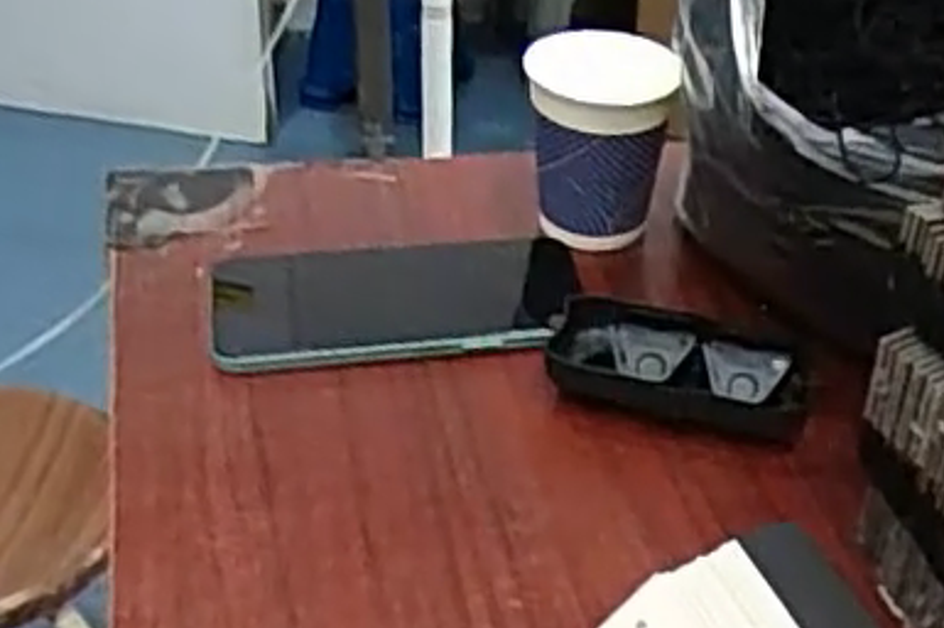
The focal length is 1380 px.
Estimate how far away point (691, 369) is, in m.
0.570
